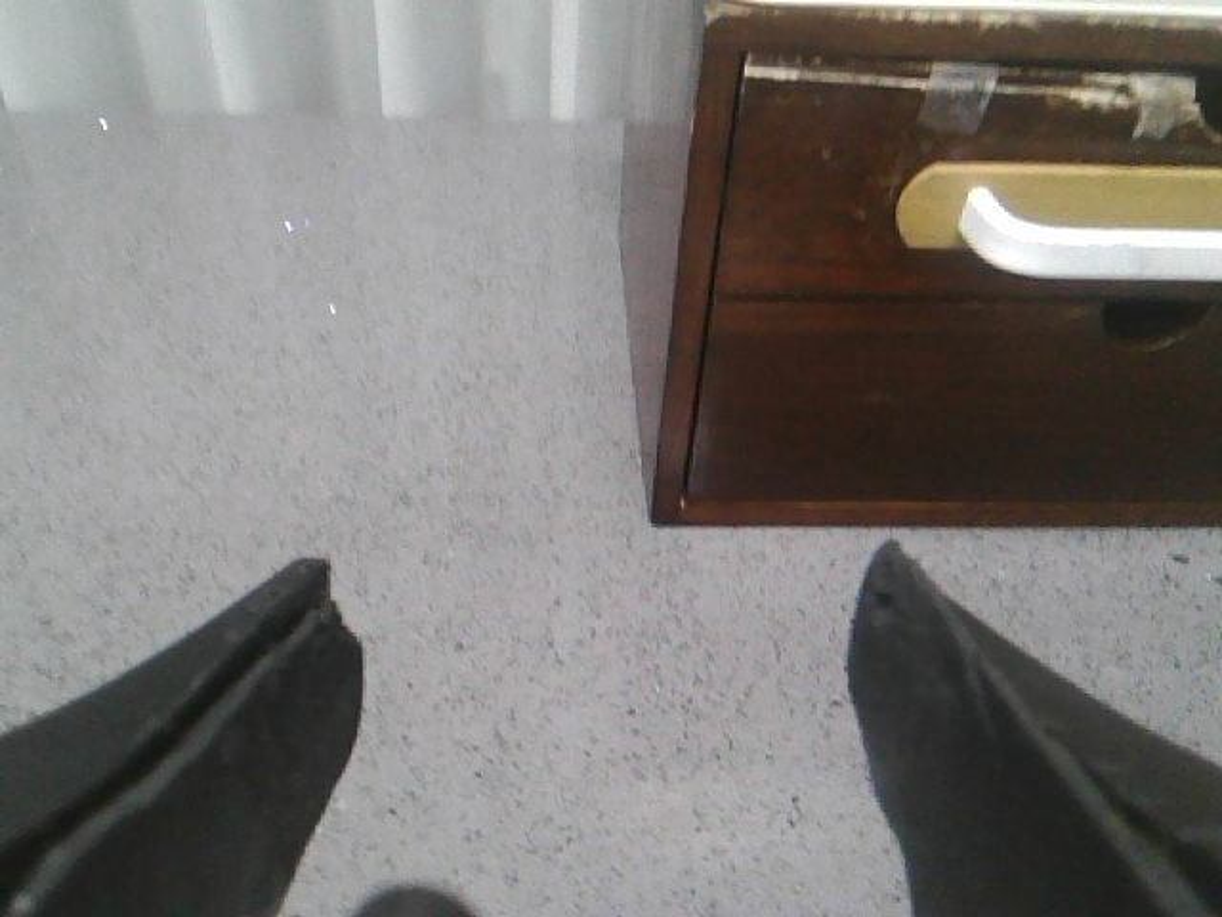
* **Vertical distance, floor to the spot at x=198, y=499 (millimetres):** 0
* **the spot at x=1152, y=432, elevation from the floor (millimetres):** 53
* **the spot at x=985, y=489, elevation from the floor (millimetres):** 23
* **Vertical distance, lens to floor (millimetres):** 283
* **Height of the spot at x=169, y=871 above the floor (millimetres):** 209
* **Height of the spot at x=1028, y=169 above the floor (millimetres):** 163
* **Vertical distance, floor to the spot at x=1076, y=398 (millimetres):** 70
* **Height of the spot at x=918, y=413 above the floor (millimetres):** 63
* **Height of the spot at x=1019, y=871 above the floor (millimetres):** 207
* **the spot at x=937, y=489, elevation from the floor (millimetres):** 23
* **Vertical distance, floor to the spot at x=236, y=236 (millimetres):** 0
